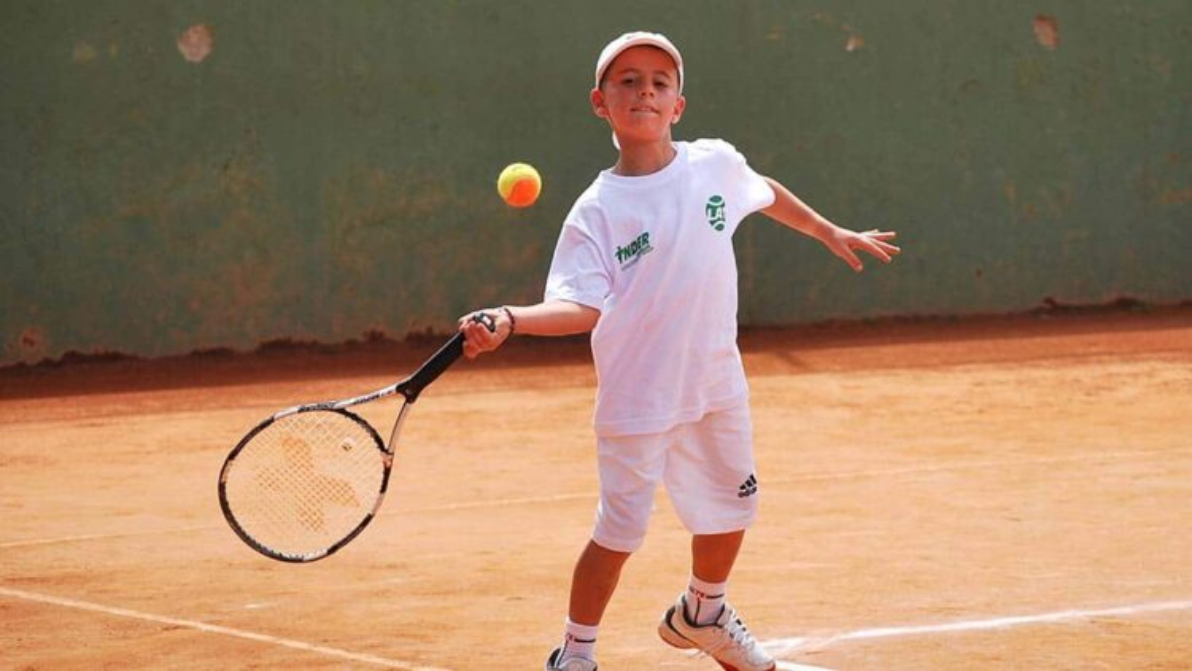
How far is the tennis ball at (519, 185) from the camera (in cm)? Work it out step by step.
Opposite edges: (496, 184), (542, 184)
True size ≈ 13.0 cm
Apparent size = 542 - 496 = 46 px
Focal length ≈ 3950 px
Depth = focal length · true size / apparent size = 3950 · 13.0 / 46 = 1116.3 cm
